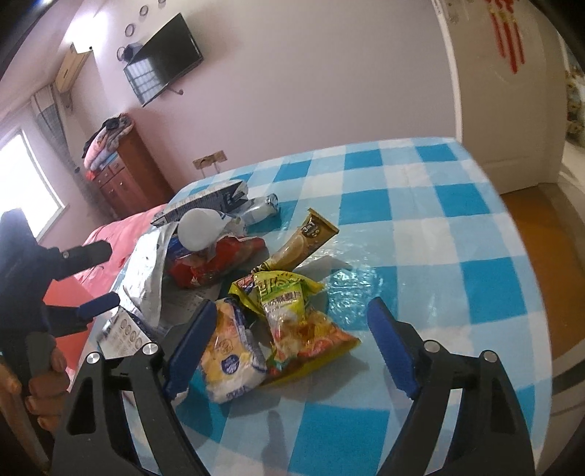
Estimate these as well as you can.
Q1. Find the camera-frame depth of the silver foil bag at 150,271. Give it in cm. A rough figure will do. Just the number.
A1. 18

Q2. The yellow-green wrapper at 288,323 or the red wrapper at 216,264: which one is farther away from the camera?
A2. red wrapper

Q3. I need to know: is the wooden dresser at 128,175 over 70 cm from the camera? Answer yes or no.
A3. yes

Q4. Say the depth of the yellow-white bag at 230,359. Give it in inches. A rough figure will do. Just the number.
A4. 6

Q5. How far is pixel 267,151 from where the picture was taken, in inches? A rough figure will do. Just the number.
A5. 58

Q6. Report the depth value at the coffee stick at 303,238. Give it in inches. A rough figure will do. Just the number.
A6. 7

